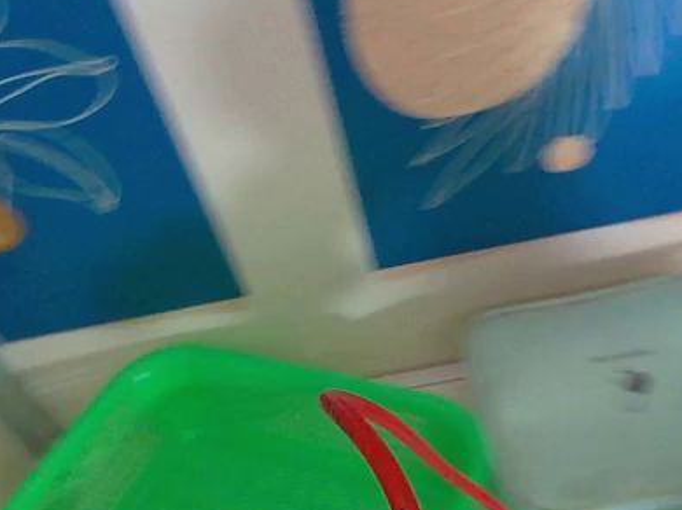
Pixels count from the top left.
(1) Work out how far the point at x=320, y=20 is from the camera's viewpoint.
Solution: 0.516 meters
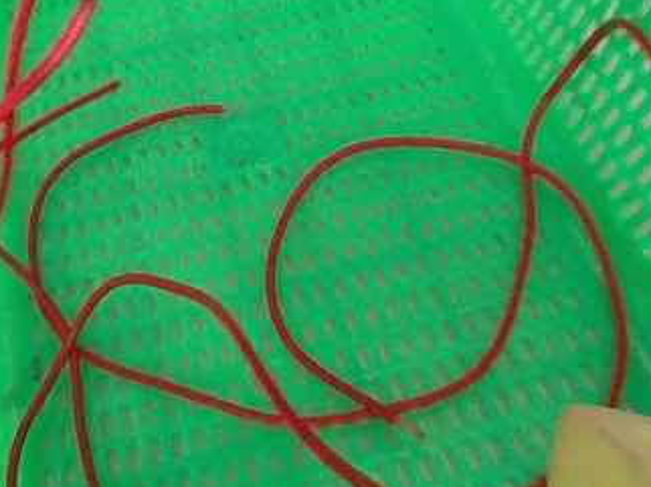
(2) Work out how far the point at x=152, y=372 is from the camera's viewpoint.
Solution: 0.245 meters
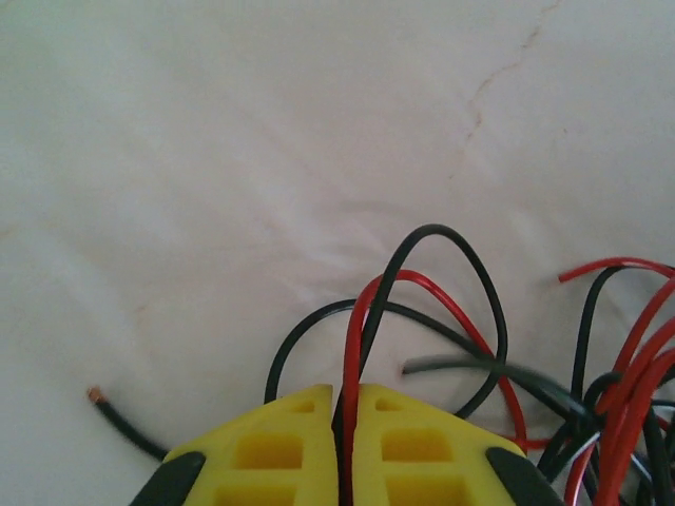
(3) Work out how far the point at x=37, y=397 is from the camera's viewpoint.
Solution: 0.108 meters
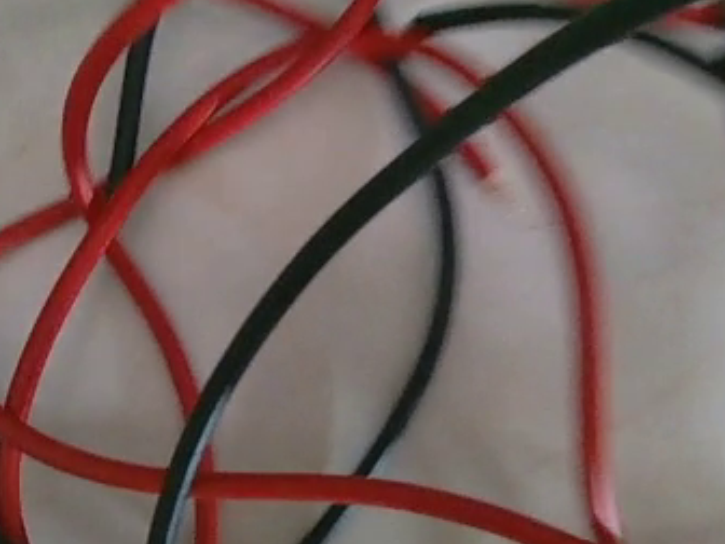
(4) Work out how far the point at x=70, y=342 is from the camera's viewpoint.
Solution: 0.119 meters
